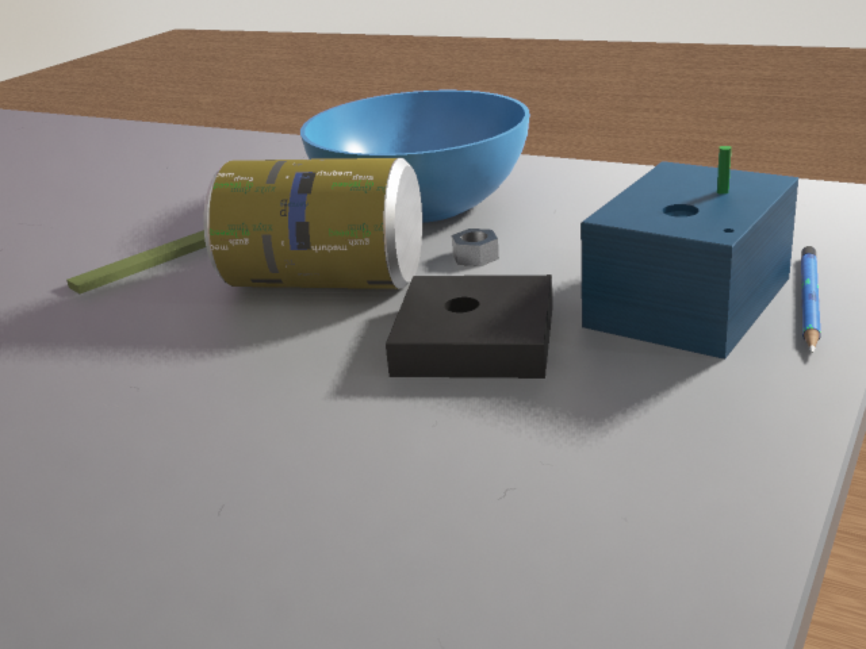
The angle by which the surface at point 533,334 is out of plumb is 90 degrees.
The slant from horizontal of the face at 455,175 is 71 degrees.
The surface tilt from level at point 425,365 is 90 degrees.
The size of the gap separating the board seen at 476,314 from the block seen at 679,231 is 1.6 centimeters.
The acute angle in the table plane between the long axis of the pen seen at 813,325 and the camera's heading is 20 degrees.
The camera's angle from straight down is 63 degrees.
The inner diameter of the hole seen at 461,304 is 1.8 centimeters.
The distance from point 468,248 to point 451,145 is 16.7 centimeters.
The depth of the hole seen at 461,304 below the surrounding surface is 0.8 centimeters.
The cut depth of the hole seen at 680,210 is 0.4 centimeters.
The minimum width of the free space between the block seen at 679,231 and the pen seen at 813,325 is 0.6 centimeters.
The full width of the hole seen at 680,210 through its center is 1.8 centimeters.
